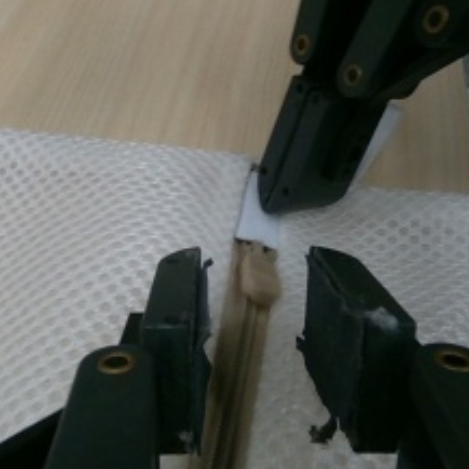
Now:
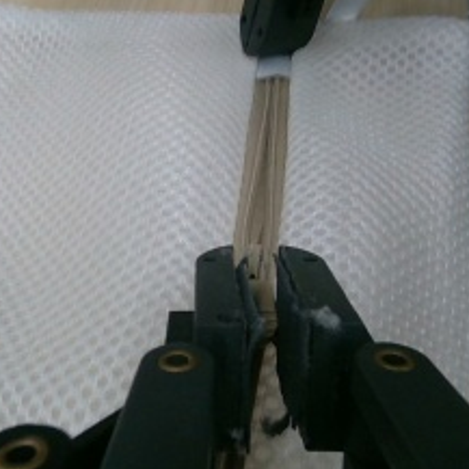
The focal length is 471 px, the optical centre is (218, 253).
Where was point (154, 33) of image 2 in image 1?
[113, 166]
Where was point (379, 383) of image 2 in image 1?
on the gripper
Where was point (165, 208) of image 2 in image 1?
hidden
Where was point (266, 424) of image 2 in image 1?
moved
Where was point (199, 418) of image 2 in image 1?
on the gripper
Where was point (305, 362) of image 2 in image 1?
on the gripper
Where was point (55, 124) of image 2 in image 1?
out of view
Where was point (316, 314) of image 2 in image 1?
on the gripper
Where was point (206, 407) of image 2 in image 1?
on the gripper
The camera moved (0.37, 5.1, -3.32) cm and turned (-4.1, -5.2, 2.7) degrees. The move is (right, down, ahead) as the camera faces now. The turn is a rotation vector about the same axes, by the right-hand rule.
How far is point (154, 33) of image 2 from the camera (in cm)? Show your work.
Same point in image 1: (113, 166)
Lens distortion: small
Corrected for the turn = (113, 166) rotated by (4.1, 5.2, -2.7) degrees = (151, 136)
Disparity in y = 136 - 33 = 103 px
Pixels from centre = 136 - 253 = -117 px
Depth = (focal length * move down - pixels from centre * move ahead) / disparity = (471 * 5.1 - (-117) * (-3.32)) / 103 = (2402.1 - 388.44) / 103 = 2013.66 / 103 = 19.6 cm
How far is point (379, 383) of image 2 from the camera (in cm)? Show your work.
Same point in image 1: it moves with the camera, so can't triangulate
Estimated depth ≈ 6.1 cm
